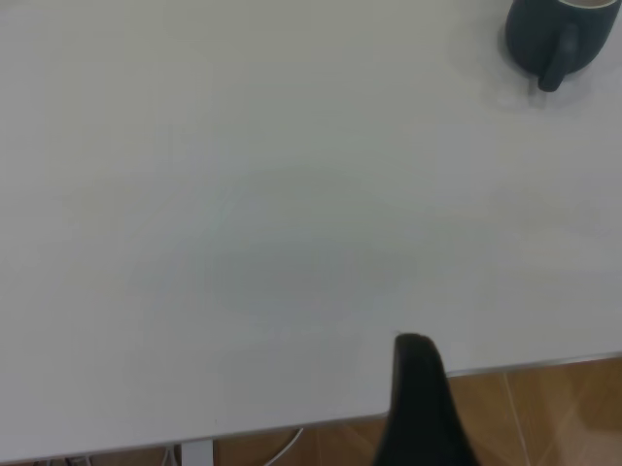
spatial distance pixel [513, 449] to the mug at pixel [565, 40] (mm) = 953
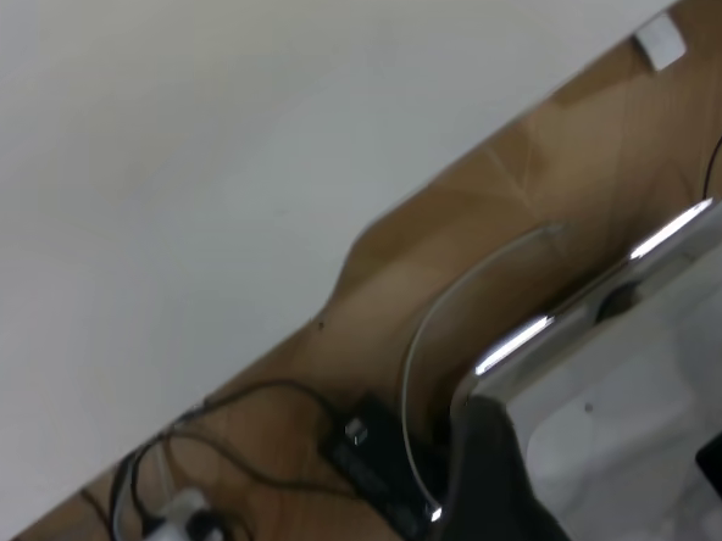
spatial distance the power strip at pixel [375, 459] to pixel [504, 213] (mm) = 448
